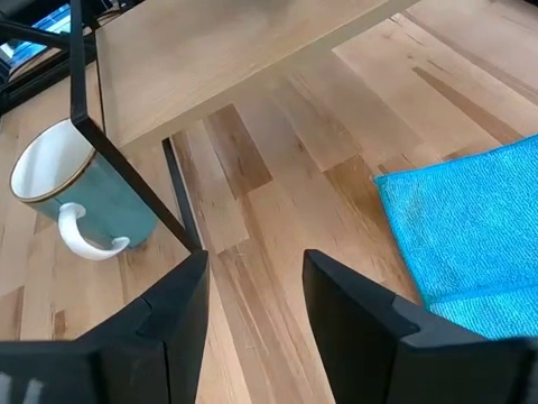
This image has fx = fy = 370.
- the teal mug L/R of the gripper: Left
- jaw tips to the teal mug forward along the gripper's axis: 7 inches
- the turquoise cloth at [482, 209] lateral side relative to the gripper: Right
- the turquoise cloth at [482, 209] depth along approach from the fingertips: 6 inches
